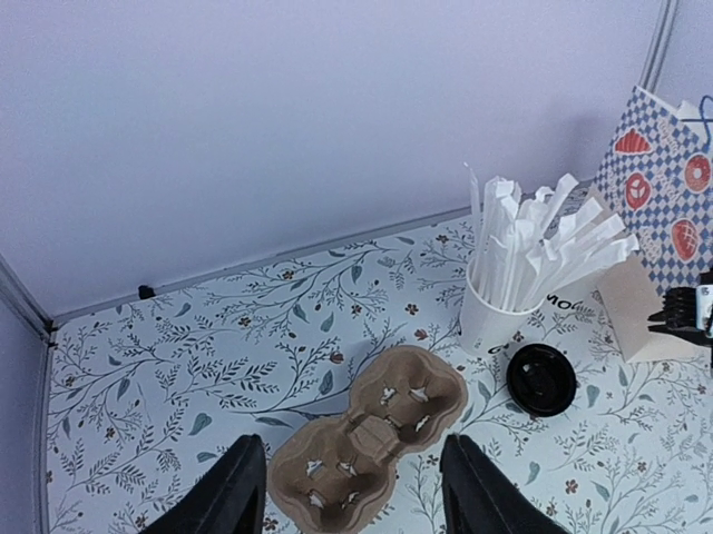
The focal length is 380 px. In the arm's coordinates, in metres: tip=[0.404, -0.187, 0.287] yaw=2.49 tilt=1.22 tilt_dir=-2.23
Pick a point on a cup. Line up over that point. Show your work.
Cup: pixel (488, 327)
Going straight down, the gripper lands at: (350, 524)
Error right in the image ≈ 0.141 m
Error up in the image ≈ 0.182 m
Image right, in the arm's axes = (cos(yaw), sin(yaw)) = (cos(2.49), sin(2.49)) = (-0.795, 0.606)
Image up, in the arm's axes = (-sin(yaw), cos(yaw)) = (-0.606, -0.795)
Move = error right · image right + error up · image up = 0.141 · (-0.795, 0.606) + 0.182 · (-0.606, -0.795) = (-0.222, -0.059) m
Goal = tip + move = (0.404, -0.187) + (-0.222, -0.059) = (0.182, -0.246) m
Length of the move = √((-0.222)² + (-0.059)²) = 0.230 m
Lined up to begin with (within 0.02 m)? 0.230 ≥ 0.02, so no
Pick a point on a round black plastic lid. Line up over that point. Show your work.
Round black plastic lid: pixel (540, 375)
Going straight down, the gripper lands at: (350, 524)
Error right in the image ≈ 0.225 m
Error up in the image ≈ 0.155 m
Image right, in the arm's axes = (cos(yaw), sin(yaw)) = (cos(2.49), sin(2.49)) = (-0.795, 0.606)
Image up, in the arm's axes = (-sin(yaw), cos(yaw)) = (-0.606, -0.795)
Move = error right · image right + error up · image up = 0.225 · (-0.795, 0.606) + 0.155 · (-0.606, -0.795) = (-0.273, 0.013) m
Goal = tip + move = (0.404, -0.187) + (-0.273, 0.013) = (0.131, -0.174) m
Length of the move = √((-0.273)² + 0.013²) = 0.273 m
Lined up to begin with (within 0.02 m)? 0.273 ≥ 0.02, so no
